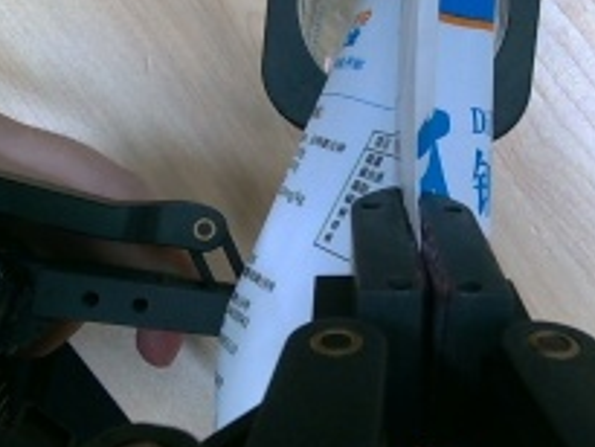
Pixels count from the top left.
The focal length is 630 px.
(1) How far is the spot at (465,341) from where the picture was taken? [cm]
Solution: About 7.8 centimetres.
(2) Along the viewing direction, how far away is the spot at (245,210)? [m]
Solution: I'd estimate 0.254 metres.
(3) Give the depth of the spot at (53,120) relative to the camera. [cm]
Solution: Depth: 26.0 centimetres.
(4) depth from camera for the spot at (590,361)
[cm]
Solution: Approximately 6.8 centimetres.
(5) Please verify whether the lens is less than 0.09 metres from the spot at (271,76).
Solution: no
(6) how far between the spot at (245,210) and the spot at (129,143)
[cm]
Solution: About 5.3 centimetres apart.
